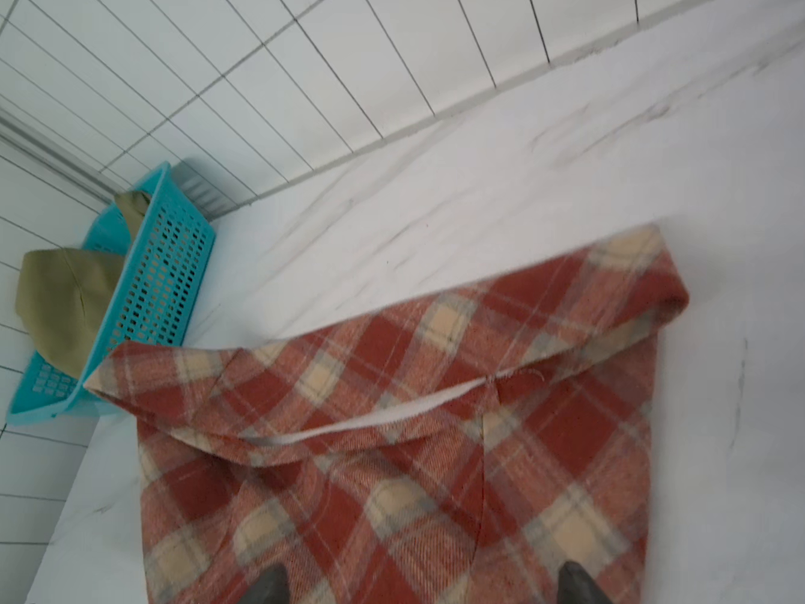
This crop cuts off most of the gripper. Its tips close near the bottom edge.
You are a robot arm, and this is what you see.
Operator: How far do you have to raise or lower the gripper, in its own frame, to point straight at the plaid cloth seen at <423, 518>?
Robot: Down 12.4 cm.
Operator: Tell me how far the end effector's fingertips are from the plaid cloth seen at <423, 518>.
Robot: 18.2 cm.
